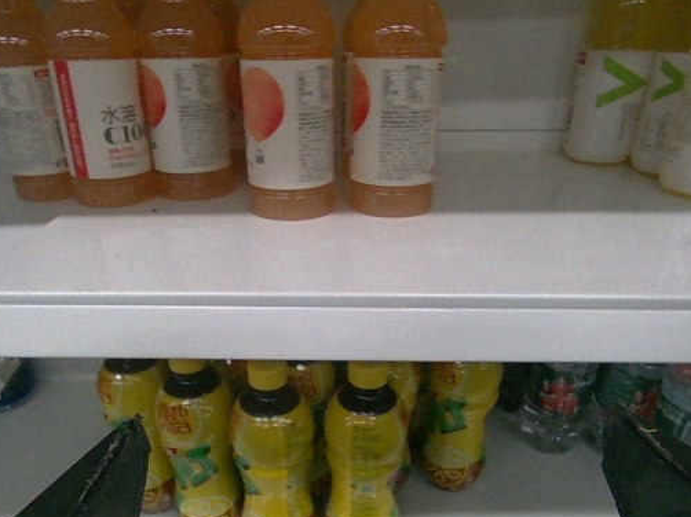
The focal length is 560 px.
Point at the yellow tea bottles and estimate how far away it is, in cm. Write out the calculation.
Pixel: (270, 457)
Endpoints: (235, 463), (312, 460)
Size in pixels = sqrt((312 - 235)**2 + (463 - 460)**2) = 77 px
Actual size ~ 6.1 cm
Distance from the camera = focal length * actual size / size in pixels = 560 * 6.1 / 77 = 44.4 cm
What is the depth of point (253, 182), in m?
0.39
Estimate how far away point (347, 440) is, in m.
0.42
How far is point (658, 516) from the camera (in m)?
0.09
